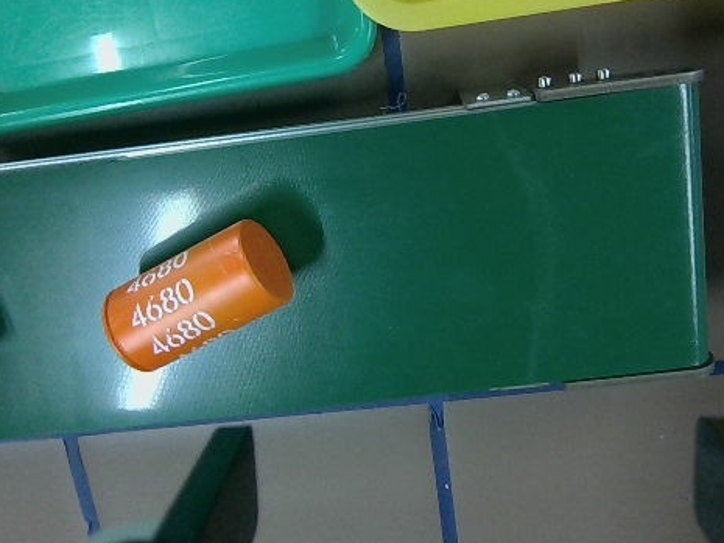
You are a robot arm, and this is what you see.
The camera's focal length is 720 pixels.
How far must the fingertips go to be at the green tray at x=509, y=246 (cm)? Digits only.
21.0
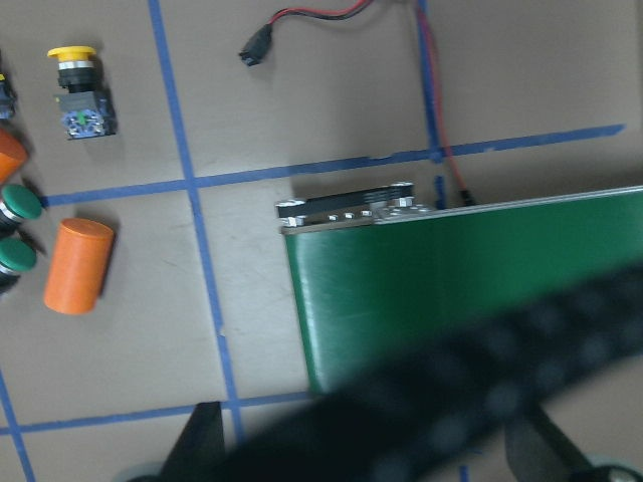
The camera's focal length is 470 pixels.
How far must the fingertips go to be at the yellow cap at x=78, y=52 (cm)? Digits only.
40.0
